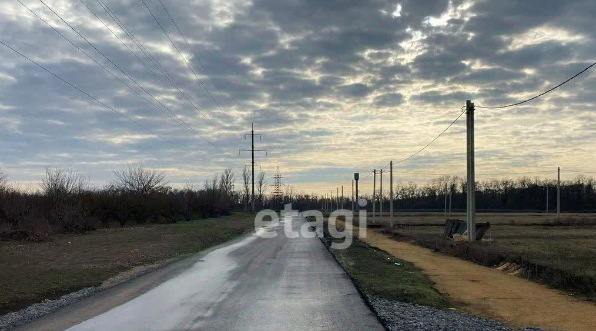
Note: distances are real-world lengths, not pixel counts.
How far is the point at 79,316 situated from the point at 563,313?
10.7m

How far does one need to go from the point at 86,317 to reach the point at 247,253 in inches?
537

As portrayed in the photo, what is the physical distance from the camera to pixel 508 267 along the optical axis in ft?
72.4

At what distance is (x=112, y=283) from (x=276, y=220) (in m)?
58.6

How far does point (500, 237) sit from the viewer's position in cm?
3861

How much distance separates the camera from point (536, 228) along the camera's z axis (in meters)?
53.2

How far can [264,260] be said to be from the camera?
19.8 meters

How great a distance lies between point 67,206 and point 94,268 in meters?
23.2

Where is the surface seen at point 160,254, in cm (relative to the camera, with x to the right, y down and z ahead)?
(-585, 381, 2251)

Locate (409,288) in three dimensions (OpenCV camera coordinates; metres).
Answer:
(2.97, 3.27, 13.86)

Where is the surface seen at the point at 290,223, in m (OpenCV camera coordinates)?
(-0.81, 6.57, 59.06)

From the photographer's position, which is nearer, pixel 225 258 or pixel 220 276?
pixel 220 276

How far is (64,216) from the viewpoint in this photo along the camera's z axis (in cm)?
3645

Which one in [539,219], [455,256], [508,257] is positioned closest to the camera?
[508,257]

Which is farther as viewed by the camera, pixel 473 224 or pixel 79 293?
pixel 473 224

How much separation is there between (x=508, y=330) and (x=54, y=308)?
28.4 ft

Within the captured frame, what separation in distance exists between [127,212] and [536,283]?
4063 cm

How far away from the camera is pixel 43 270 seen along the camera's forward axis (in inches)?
649

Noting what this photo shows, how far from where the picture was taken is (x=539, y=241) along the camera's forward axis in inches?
1333

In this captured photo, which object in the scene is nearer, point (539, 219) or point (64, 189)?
point (64, 189)

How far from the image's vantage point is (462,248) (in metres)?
27.9

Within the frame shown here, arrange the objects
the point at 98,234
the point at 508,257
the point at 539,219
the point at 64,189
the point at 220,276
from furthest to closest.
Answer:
the point at 539,219, the point at 64,189, the point at 98,234, the point at 508,257, the point at 220,276

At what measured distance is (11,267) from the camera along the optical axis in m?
17.2
